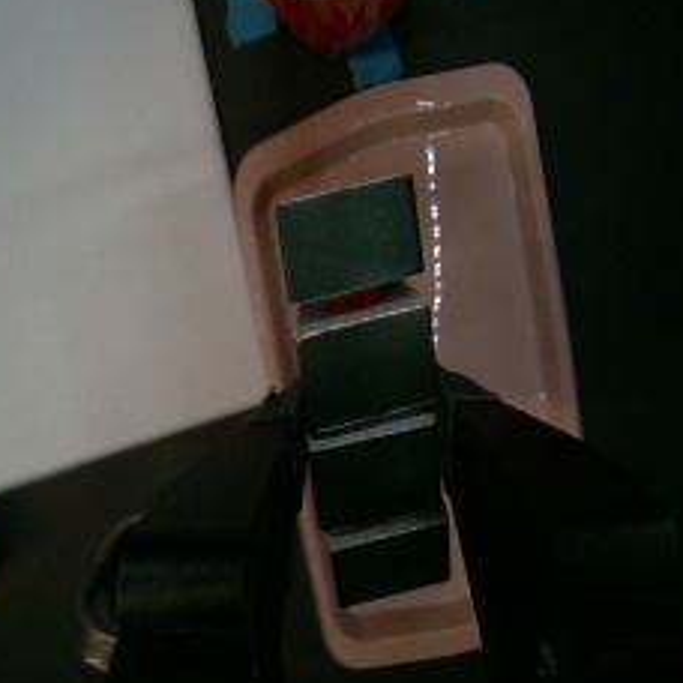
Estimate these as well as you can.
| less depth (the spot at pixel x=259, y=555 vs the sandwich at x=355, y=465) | not in view |
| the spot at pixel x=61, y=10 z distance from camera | 26.3 cm |
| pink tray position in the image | x=537, y=244 |
